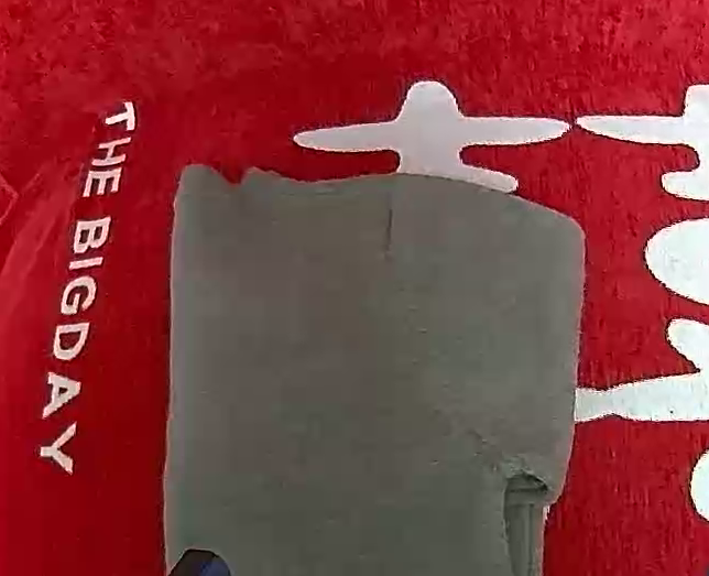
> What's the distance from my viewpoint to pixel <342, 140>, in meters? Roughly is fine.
Roughly 0.49 m from the viewpoint.
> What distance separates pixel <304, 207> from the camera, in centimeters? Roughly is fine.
Maybe 43 cm.
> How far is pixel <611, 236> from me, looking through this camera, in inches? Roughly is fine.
I'd say 16 in.
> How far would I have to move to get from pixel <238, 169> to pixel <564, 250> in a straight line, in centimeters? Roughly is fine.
I get 26 cm.
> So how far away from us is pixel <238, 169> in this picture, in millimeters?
Estimated at 508 mm.
